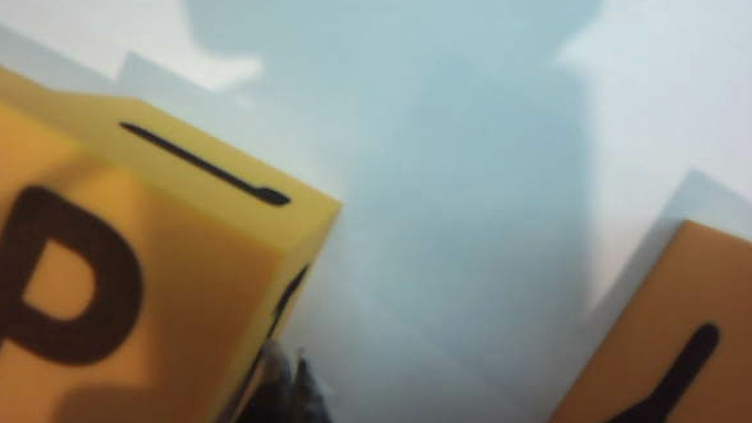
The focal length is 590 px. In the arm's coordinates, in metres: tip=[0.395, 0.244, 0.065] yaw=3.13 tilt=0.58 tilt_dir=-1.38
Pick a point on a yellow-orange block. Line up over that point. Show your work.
Yellow-orange block: pixel (80, 291)
Where the gripper would land: (322, 324)
Error right in the image ~ -0.023 m
Error up in the image ~ 0.018 m
Image right, in the arm's axes = (cos(yaw), sin(yaw)) = (cos(3.13), sin(3.13)) = (-1.000, 0.012)
Image up, in the arm's axes = (-sin(yaw), cos(yaw)) = (-0.012, -1.000)
Move = error right * image right + error up * image up = -0.023 * (-1.000, 0.012) + 0.018 * (-0.012, -1.000) = (0.023, -0.018) m
Target = tip + move = (0.395, 0.244) + (0.023, -0.018) = (0.418, 0.226) m
Distance to move = sqrt(0.023**2 + (-0.018)**2) = 0.029 m
Lined up before the move (within 0.02 m)? 0.029 >= 0.02, so no
